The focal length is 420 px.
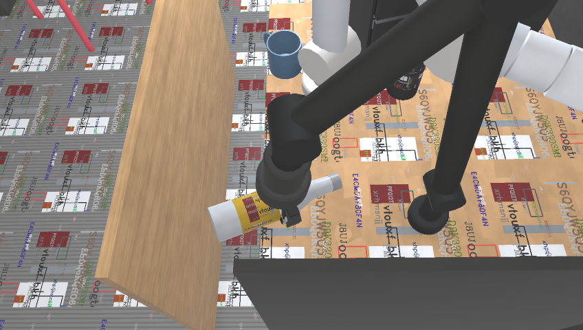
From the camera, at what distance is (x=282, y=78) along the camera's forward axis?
1.082 metres

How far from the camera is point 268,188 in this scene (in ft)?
2.022

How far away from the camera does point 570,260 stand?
0.605 meters

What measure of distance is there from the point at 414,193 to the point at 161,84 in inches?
23.24

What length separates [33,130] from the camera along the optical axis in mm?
1778

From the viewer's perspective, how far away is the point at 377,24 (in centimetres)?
93.6

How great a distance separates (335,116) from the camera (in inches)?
18.36

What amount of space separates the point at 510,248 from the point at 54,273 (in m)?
1.431

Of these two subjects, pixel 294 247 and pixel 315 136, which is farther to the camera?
pixel 294 247

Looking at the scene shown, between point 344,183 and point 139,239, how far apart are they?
43.8cm

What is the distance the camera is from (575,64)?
0.561 metres

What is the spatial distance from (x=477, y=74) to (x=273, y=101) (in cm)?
22.8

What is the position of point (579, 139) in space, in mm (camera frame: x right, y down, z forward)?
(657, -59, 968)

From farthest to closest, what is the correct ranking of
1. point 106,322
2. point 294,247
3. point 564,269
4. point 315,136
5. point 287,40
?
1. point 106,322
2. point 287,40
3. point 294,247
4. point 564,269
5. point 315,136

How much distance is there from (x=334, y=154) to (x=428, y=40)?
1.938 ft

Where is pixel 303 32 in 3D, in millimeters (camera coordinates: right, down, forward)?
(33, -361, 1159)

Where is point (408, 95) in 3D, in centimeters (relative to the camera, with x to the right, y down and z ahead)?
(28.1, -16.7, 102.5)

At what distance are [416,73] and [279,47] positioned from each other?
357 millimetres

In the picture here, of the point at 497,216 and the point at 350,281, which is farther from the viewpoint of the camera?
the point at 497,216

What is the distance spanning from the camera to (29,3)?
2.013 meters

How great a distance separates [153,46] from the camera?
2.851ft

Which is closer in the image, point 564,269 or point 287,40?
point 564,269

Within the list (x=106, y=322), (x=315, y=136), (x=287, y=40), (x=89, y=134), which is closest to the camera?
(x=315, y=136)
